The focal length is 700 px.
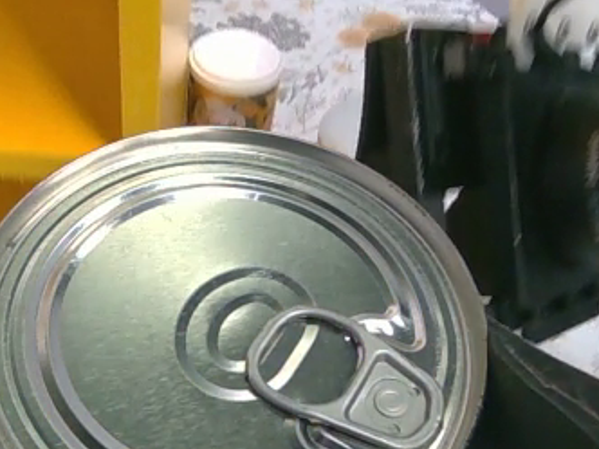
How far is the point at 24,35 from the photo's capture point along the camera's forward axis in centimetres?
28.2

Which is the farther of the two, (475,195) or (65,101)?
(65,101)

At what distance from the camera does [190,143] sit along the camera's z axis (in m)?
0.136

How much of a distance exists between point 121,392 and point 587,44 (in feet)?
0.613

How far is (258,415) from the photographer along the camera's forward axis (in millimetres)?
107

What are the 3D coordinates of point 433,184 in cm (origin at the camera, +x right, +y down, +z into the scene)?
(3.8, -1.1, 20.7)

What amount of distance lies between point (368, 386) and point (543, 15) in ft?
0.472

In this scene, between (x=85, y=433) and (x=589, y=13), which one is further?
(x=589, y=13)

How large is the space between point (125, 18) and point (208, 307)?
0.113 m

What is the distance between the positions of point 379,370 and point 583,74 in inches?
5.44

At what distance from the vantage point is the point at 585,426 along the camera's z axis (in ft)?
0.280

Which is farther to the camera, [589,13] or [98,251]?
[589,13]

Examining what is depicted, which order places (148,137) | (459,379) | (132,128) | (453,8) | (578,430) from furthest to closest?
(453,8), (132,128), (148,137), (459,379), (578,430)

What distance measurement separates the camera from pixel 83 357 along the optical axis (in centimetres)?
10.7

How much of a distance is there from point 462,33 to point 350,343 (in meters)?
0.129

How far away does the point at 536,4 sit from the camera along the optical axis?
212 mm

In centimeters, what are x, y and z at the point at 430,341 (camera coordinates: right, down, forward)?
(2.1, 1.9, 11.7)

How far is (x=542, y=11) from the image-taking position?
21.1 cm

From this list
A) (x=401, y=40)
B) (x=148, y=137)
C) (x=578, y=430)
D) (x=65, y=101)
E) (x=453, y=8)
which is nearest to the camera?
(x=578, y=430)

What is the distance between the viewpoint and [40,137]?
0.242m

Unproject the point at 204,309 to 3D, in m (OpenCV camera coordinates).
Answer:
(-0.016, 0.014, 0.116)

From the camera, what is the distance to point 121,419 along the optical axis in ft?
0.334

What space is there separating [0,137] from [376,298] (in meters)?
0.172
